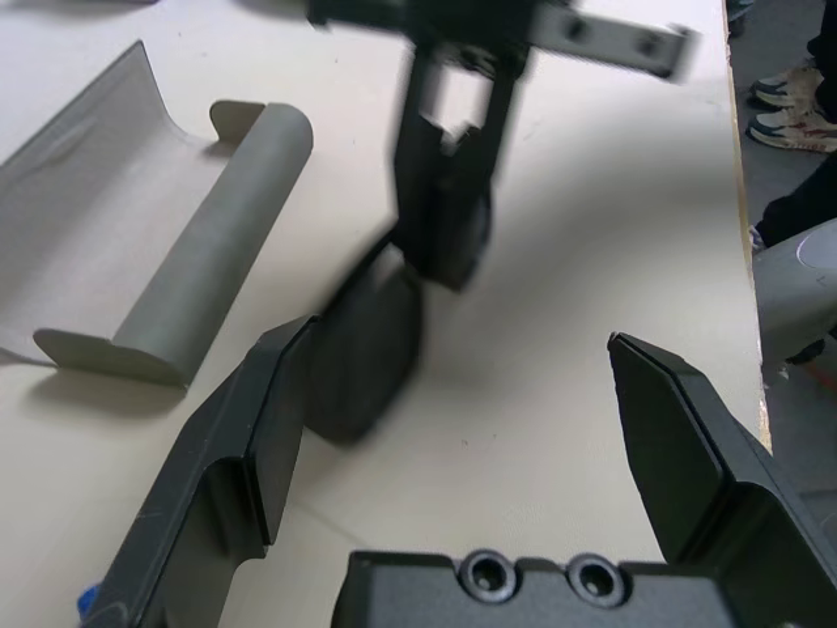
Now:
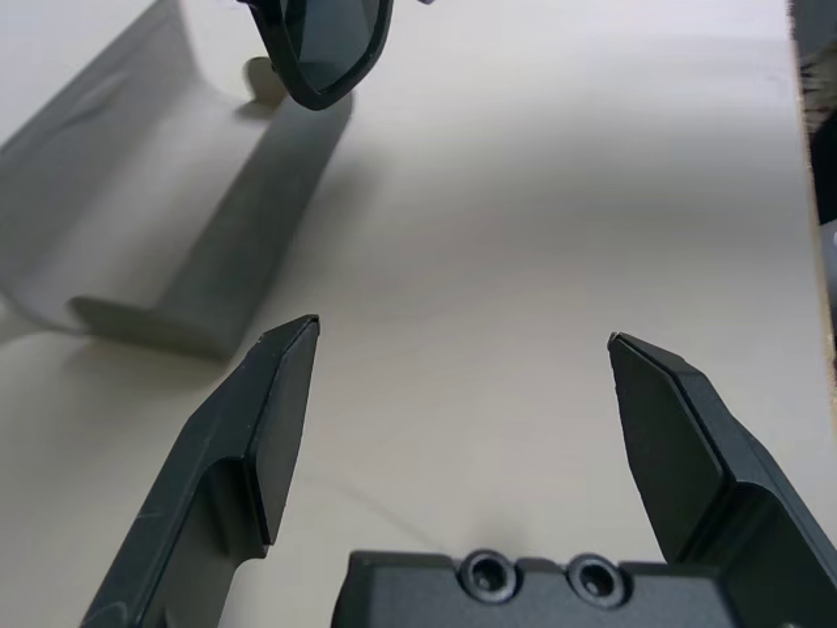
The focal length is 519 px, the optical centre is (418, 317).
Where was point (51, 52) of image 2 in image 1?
[28, 102]
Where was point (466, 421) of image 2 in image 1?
[412, 435]
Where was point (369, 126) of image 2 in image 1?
[327, 159]
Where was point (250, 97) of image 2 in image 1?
[215, 137]
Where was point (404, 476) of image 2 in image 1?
[353, 489]
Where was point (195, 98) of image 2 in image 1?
[162, 141]
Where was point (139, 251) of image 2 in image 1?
[105, 286]
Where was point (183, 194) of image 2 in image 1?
[149, 231]
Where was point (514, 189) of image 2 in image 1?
hidden
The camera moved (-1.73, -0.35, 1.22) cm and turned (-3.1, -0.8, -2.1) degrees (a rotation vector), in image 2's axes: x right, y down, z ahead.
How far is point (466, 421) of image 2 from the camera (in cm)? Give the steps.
Same point in image 1: (412, 435)
Lens distortion: small
Without the rotation = (412, 435) rotated by (3.1, 0.8, 2.1) degrees = (416, 406)
Parallax in x = 416 - 466 = -50 px
Pixels from centre = 416 - 418 = -2 px
Depth = (focal length * move right - pixels from centre * move ahead) / parallax = (519 * (-1.73) - (-2) * 1.22) / (-50) = (-897.87 - (-2.44)) / (-50) = -895.43 / (-50) = 17.9 cm
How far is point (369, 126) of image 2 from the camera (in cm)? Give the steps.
Same point in image 1: (327, 159)
Lens distortion: small
Without the rotation = (327, 159) rotated by (3.1, 0.8, 2.1) degrees = (339, 125)
Parallax in x = 339 - 369 = -30 px
Pixels from centre = 339 - 418 = -79 px
Depth = (focal length * move right - pixels from centre * move ahead) / parallax = (519 * (-1.73) - (-79) * 1.22) / (-30) = (-897.87 - (-96.38)) / (-30) = -801.49 / (-30) = 26.7 cm
